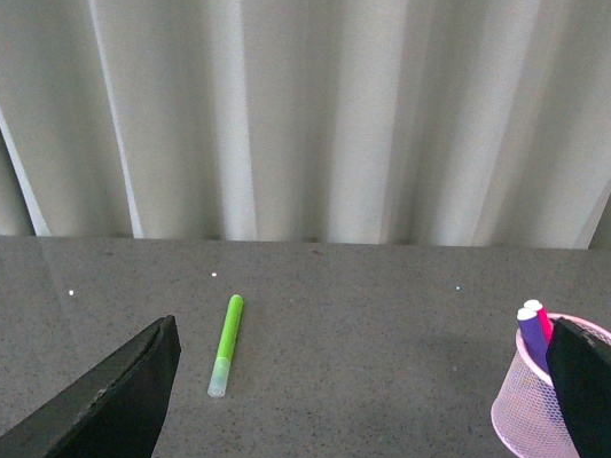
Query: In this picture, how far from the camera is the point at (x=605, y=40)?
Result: 523mm.
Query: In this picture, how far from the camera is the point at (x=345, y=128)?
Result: 575mm.
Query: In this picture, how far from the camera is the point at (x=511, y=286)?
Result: 577mm.
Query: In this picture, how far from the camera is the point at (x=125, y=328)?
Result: 494mm.
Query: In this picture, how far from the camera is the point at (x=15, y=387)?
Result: 422mm.
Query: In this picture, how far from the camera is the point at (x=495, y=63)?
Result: 520mm.
